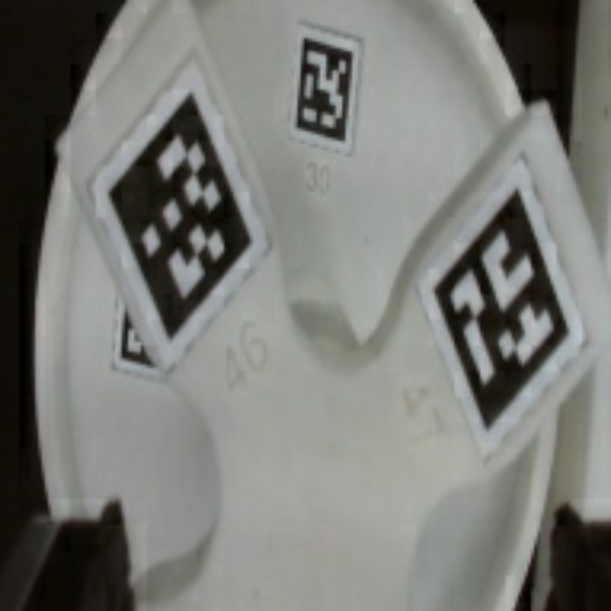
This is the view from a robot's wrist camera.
In this image, the depth of the point at (129,91) is roughly 0.095 m.
The point at (343,52) appears at a camera distance of 0.199 m.
The z-distance from the camera to the point at (161,187) is 0.097 m.
The vector from the point at (161,187) to the point at (129,91) has a length of 0.012 m.
The depth of the point at (433,17) is 0.195 m.
The nearer to the camera, of the point at (46,14) and the point at (283,347), is the point at (283,347).
From the viewpoint of this photo, the point at (347,151) is 0.202 m away.
